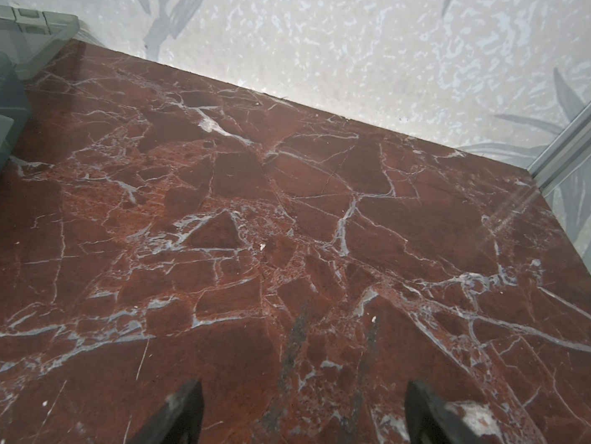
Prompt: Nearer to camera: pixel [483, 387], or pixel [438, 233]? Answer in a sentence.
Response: Pixel [483, 387] is in front.

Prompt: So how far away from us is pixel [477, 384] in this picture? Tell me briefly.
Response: Roughly 19.5 cm from the viewpoint.

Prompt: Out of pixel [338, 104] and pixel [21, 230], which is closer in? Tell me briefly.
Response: Pixel [21, 230], it seems.

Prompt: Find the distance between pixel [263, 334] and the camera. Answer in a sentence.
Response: It's roughly 19.0 cm from the lens.

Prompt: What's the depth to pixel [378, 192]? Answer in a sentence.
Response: That's 31.1 cm.

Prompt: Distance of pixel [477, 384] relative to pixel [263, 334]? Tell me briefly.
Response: Somewhere around 15.6 cm.

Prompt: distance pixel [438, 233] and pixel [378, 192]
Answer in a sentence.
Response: I'd say 7.3 cm.

